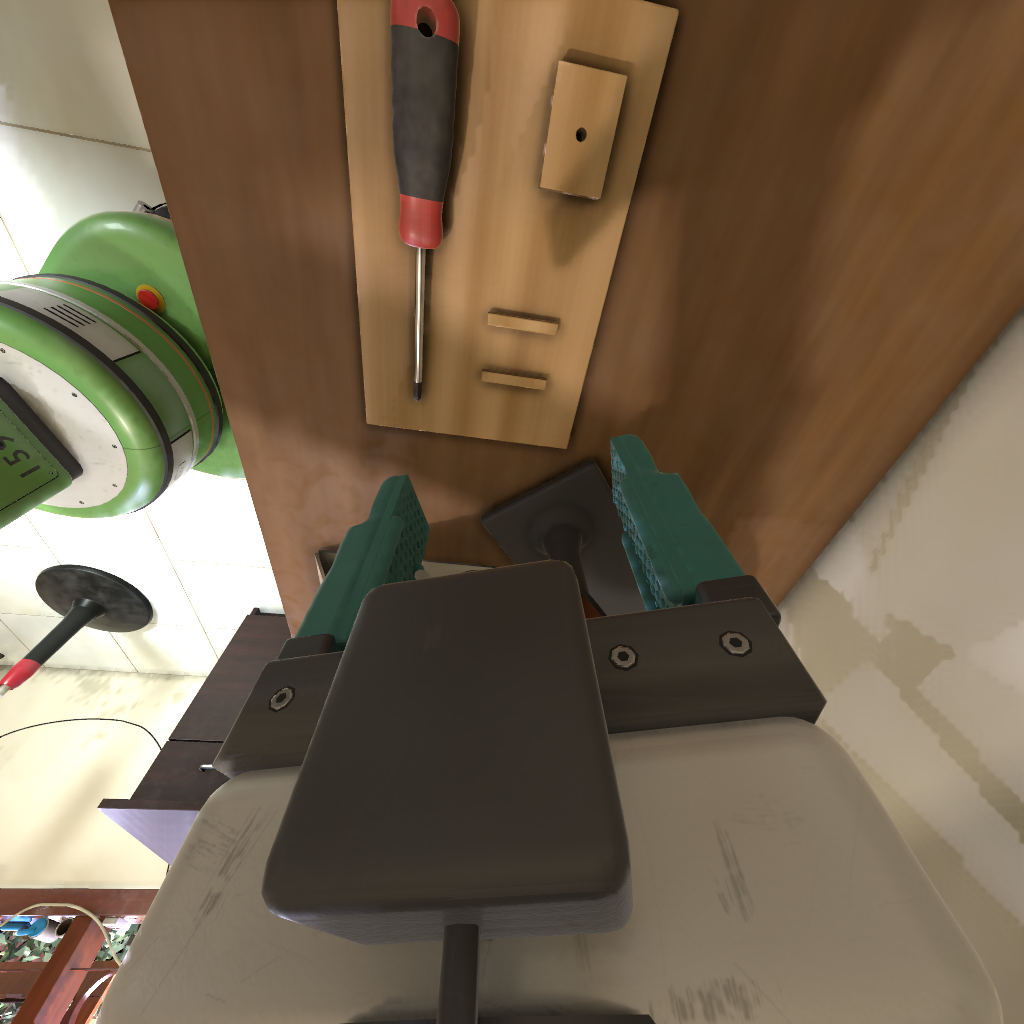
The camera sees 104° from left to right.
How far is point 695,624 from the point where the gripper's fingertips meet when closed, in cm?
10.0

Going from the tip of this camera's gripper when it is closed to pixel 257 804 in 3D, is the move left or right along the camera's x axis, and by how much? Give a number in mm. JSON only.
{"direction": "left", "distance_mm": 37}

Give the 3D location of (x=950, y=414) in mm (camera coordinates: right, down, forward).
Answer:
(369, -82, 336)

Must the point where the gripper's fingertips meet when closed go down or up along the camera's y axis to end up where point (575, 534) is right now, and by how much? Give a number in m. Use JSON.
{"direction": "down", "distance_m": 0.031}

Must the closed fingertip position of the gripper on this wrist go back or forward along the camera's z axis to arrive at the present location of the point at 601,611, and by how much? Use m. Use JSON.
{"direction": "forward", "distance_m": 0.125}

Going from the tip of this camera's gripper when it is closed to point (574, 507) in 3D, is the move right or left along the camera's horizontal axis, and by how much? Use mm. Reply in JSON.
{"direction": "right", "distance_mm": 59}

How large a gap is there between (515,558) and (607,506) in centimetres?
10.9

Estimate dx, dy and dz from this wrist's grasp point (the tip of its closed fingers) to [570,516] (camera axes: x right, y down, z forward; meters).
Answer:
(0.055, 0.015, 0.220)

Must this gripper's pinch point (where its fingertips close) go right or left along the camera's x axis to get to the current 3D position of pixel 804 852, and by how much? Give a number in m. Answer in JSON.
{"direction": "right", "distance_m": 0.031}

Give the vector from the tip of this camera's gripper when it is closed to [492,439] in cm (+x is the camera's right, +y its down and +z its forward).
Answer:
(-1.7, -5.2, 18.3)

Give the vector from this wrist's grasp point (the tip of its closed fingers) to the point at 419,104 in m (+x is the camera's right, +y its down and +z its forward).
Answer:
(-0.046, -0.191, 0.040)

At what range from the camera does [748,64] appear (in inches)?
8.62

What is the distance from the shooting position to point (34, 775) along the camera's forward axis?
155.6 cm

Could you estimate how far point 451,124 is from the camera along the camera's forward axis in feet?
0.69

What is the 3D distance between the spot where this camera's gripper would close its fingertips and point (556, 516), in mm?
223

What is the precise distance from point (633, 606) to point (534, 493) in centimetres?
20.1

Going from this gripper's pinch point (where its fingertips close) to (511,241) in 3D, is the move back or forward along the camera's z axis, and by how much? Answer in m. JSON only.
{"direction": "forward", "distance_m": 0.099}

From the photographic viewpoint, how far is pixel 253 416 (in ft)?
1.09

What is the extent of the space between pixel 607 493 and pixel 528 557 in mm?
107

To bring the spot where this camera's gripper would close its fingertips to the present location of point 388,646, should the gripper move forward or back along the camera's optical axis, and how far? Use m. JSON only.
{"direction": "back", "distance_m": 0.109}
